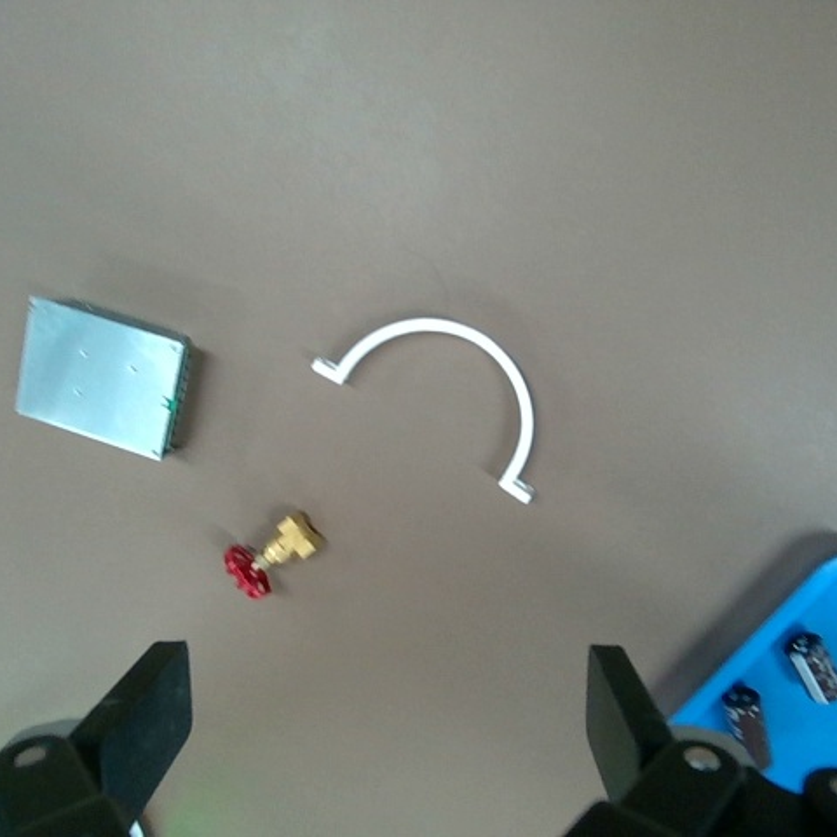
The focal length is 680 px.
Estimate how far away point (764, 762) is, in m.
0.54
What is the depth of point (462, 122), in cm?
49.8
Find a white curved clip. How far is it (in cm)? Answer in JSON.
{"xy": [330, 370], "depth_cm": 52.4}
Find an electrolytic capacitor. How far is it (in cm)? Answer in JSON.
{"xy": [806, 653], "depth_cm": 52.3}
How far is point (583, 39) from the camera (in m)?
0.48
